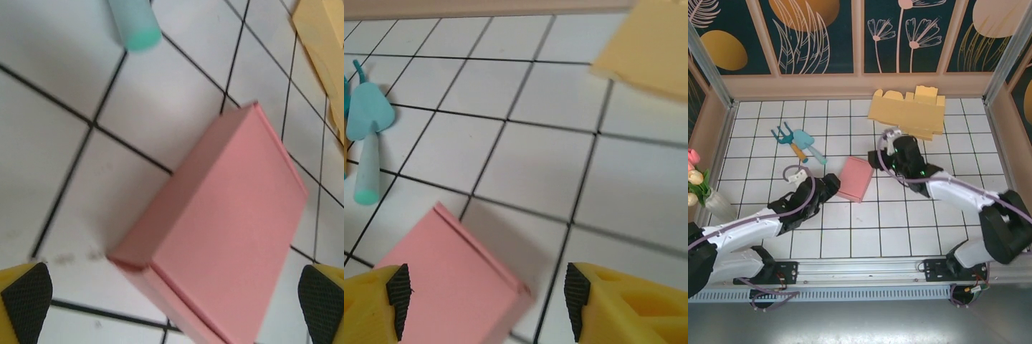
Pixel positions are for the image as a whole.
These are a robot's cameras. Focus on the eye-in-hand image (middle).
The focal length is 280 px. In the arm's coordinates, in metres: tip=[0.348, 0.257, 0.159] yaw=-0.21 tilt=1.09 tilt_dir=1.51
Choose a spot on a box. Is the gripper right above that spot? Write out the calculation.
Box: pixel (452, 287)
Where the gripper would land: (542, 329)
Gap right in the image ≈ -0.056 m
Gap up in the image ≈ 0.025 m
Image right, in the arm's axes = (cos(yaw), sin(yaw)) = (cos(-0.21), sin(-0.21)) = (0.978, -0.208)
Image up, in the arm's axes = (-sin(yaw), cos(yaw)) = (0.208, 0.978)
Move = gap right × image right + gap up × image up = -0.056 × (0.978, -0.208) + 0.025 × (0.208, 0.978) = (-0.050, 0.036) m
New position = tip + move = (0.348, 0.257) + (-0.050, 0.036) = (0.298, 0.293) m
Length of the move = √((-0.050)² + 0.036²) = 0.062 m
Lined up (within 0.02 m)? 0.062 ≥ 0.02, so no
